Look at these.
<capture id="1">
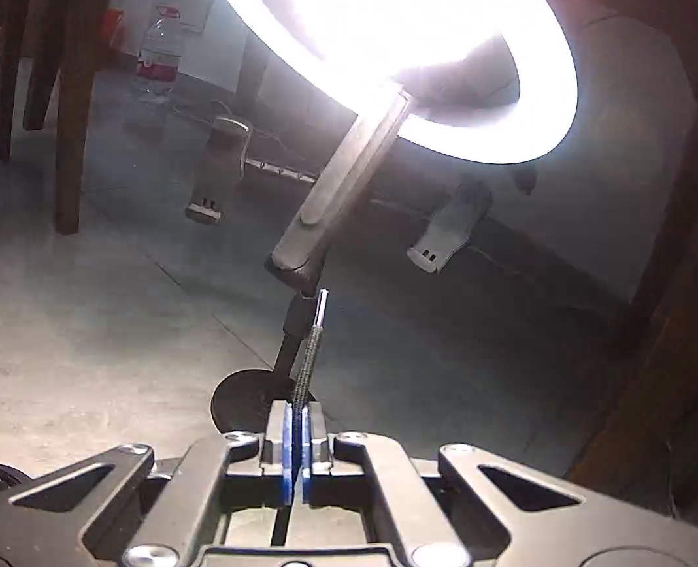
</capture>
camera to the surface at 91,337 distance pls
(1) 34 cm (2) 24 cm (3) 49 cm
3
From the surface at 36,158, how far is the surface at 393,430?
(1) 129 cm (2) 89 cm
2
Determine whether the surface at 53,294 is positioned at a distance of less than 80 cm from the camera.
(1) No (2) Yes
2
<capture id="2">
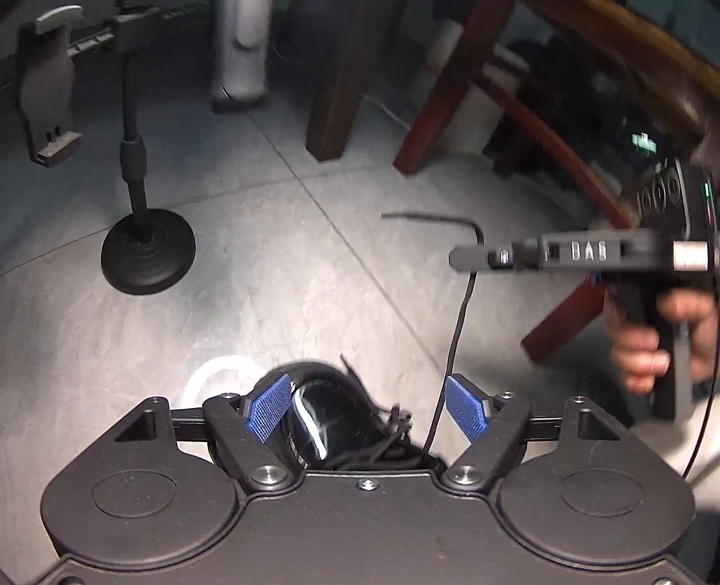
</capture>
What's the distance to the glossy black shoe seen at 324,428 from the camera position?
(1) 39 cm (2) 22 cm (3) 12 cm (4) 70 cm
2
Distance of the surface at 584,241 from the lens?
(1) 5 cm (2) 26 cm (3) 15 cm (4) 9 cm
3
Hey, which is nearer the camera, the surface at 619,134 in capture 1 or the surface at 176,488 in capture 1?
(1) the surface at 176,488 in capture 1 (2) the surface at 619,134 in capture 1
1
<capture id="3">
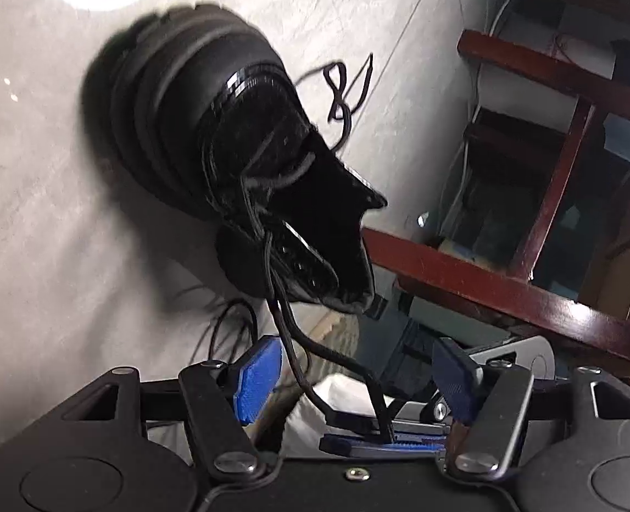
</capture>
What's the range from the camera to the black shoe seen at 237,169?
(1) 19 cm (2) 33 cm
1
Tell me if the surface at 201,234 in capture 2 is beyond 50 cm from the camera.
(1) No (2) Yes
1
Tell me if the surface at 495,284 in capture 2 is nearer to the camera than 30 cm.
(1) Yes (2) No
2
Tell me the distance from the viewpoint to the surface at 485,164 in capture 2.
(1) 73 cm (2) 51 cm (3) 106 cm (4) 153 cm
1
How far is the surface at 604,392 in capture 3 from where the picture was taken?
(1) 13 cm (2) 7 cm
2
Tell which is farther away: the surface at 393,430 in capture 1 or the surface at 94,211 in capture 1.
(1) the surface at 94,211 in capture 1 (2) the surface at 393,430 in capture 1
1
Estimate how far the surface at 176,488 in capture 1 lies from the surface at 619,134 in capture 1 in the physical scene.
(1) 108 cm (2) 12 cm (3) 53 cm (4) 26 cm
1
